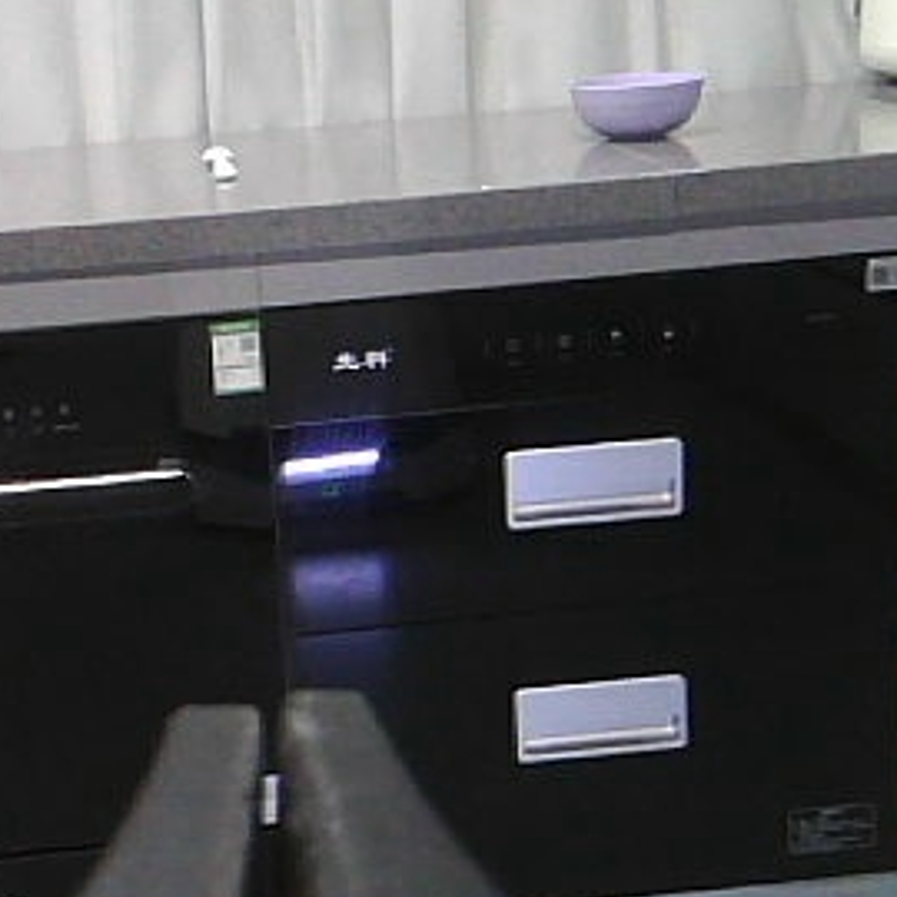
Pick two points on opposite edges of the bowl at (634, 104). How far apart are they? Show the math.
Actual size ≈ 11.4 cm
Edge pixels: (576, 104), (696, 104)
Size in pixels = 696 - 576 = 120 px
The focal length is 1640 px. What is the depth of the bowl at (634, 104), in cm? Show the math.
Distance = focal length × actual size / size in pixels = 1640 × 11.4 / 120 = 155.8 cm
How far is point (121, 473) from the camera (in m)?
1.46
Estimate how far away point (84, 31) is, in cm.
200.1
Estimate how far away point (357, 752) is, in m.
0.11
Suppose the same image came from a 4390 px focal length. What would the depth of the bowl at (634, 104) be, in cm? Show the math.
Distance = focal length × actual size / size in pixels = 4390 × 11.4 / 120 = 417.1 cm
